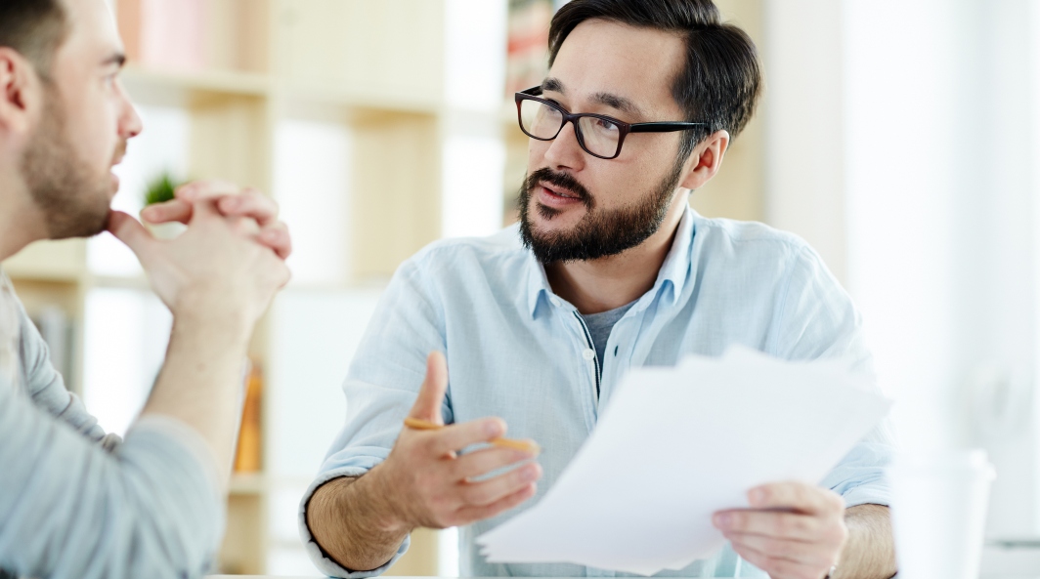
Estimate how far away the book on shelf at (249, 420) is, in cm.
254.5
